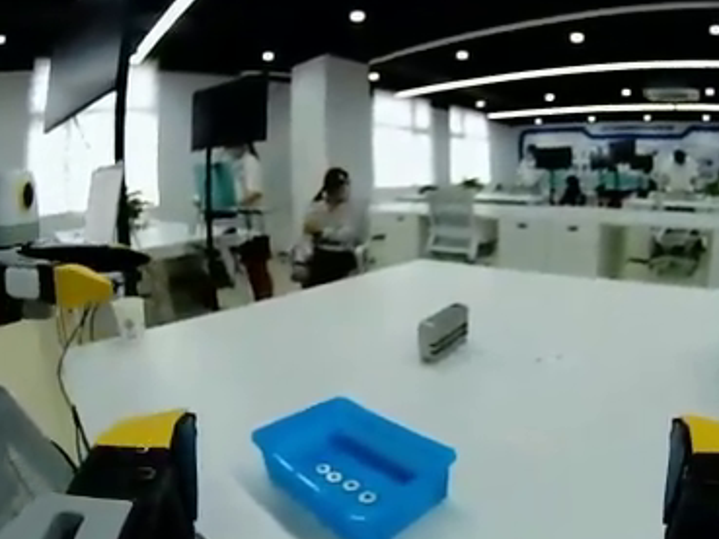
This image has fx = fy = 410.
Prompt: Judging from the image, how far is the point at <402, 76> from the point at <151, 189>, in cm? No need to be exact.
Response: about 351 cm

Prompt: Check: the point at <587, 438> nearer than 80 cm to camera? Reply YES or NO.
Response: YES

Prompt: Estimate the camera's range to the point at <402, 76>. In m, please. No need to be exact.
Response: about 5.07 m

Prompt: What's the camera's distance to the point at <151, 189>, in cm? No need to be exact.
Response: about 399 cm

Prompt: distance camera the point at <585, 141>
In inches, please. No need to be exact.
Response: about 186 in

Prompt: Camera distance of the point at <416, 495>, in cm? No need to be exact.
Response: about 30 cm

